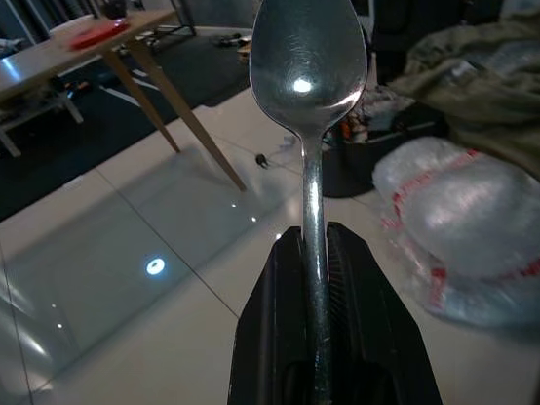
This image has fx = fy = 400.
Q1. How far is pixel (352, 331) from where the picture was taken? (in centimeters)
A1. 7.0 cm

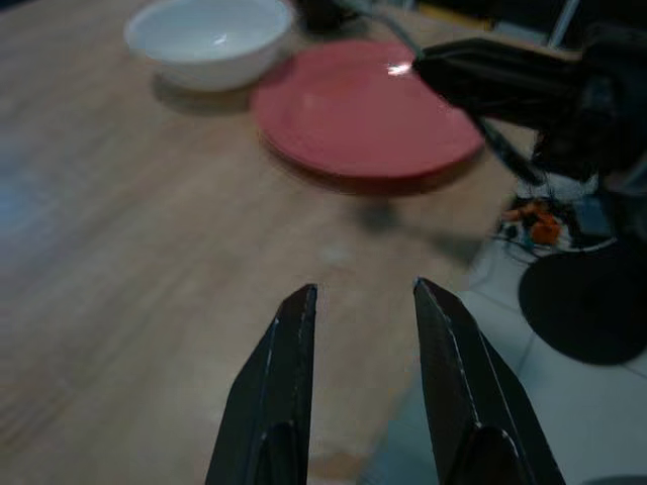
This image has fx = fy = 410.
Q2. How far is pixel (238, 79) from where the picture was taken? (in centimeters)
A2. 39.5 cm

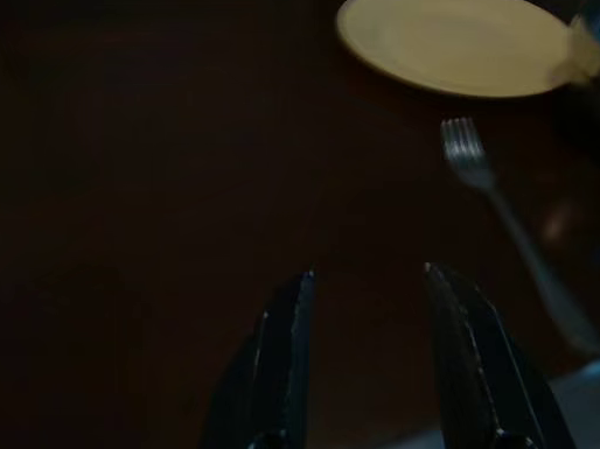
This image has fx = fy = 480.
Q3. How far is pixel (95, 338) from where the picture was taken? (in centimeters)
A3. 23.8 cm

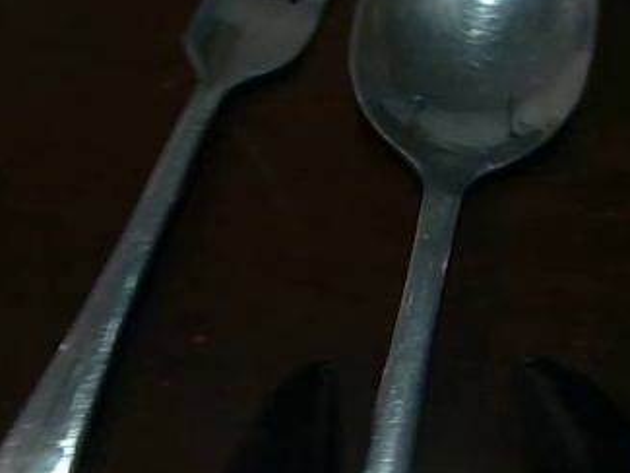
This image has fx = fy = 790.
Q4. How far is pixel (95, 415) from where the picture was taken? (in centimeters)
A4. 10.9 cm

